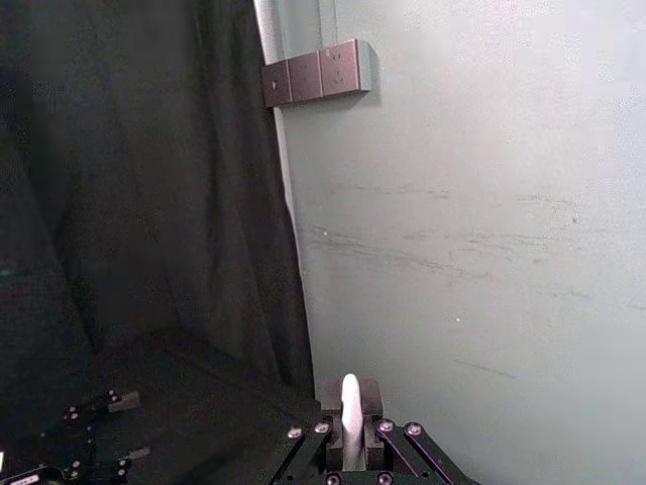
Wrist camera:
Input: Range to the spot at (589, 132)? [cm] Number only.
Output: 55
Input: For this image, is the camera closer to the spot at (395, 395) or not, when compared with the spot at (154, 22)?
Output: Nope.
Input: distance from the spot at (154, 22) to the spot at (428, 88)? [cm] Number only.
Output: 56
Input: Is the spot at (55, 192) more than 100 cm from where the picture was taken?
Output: Nope.
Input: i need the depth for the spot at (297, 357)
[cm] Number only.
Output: 105
